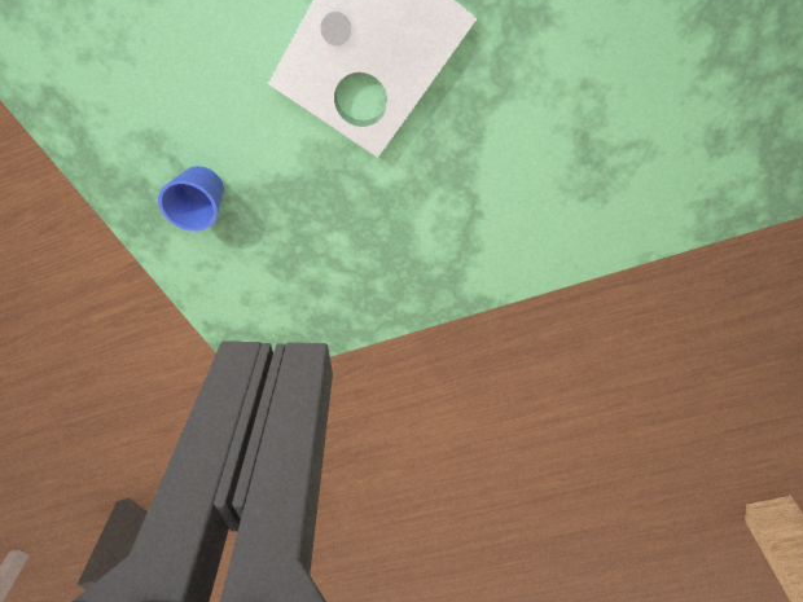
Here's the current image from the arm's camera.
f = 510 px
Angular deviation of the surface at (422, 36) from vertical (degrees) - 90°
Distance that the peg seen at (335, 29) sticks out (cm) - 0.6 centimeters
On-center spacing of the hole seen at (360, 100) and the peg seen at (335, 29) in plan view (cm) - 5.1 centimeters
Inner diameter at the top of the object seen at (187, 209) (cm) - 4.0 centimeters
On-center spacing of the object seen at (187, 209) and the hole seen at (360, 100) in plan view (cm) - 16.1 centimeters
